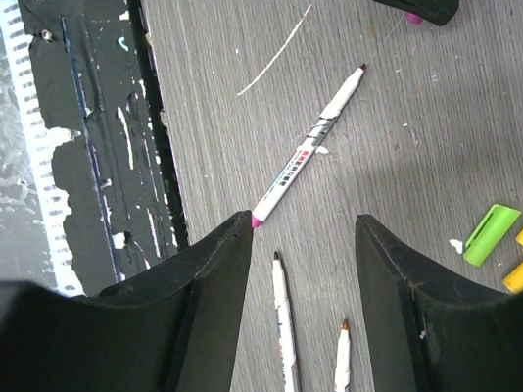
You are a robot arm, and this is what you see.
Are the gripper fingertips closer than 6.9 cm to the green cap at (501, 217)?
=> no
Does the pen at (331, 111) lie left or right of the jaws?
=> right
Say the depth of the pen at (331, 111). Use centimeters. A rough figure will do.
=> 25
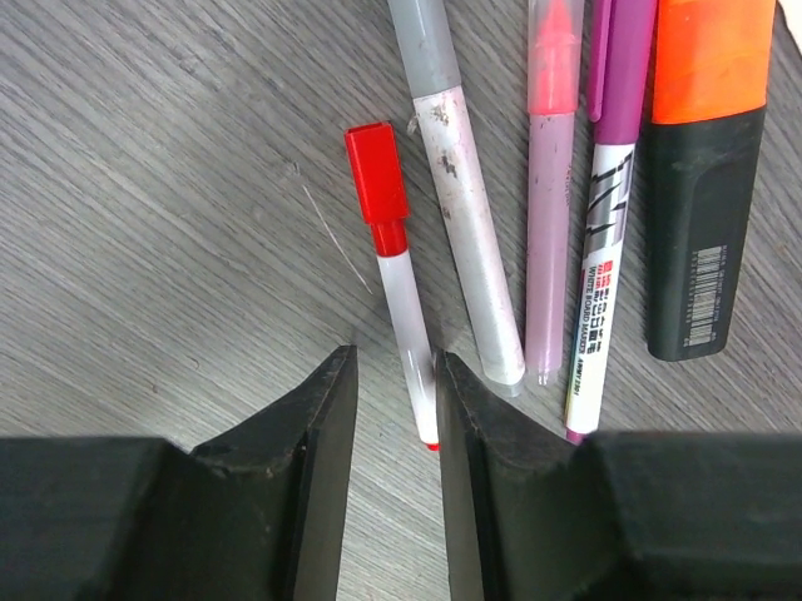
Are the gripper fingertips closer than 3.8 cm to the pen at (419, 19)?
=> no
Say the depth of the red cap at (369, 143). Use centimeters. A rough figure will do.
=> 12
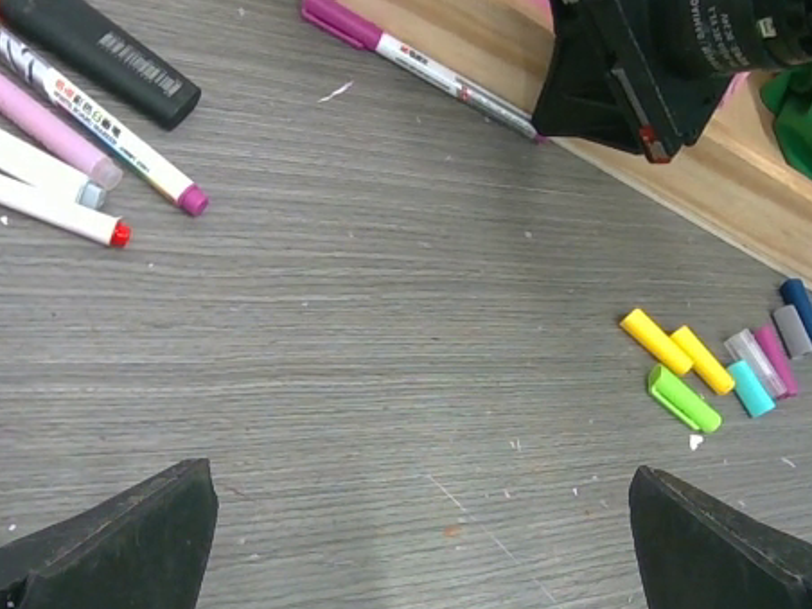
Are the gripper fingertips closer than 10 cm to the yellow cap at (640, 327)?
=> no
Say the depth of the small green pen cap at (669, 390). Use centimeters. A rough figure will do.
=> 34
